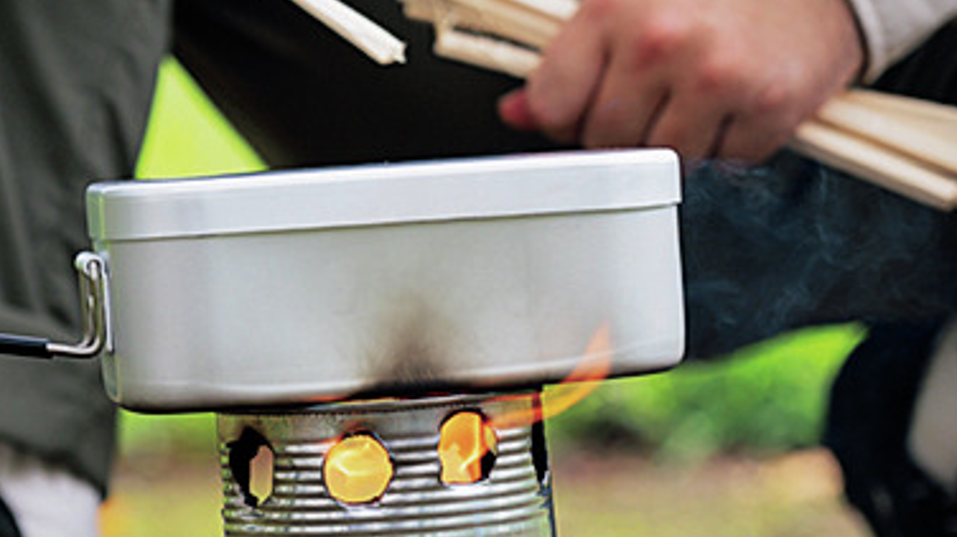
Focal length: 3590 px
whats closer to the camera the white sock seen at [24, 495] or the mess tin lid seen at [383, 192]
The mess tin lid
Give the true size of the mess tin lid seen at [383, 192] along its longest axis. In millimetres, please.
161 mm
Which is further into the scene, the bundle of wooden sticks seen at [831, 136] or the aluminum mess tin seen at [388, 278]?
The bundle of wooden sticks
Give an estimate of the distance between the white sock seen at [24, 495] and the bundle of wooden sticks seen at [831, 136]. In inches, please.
12.0 in
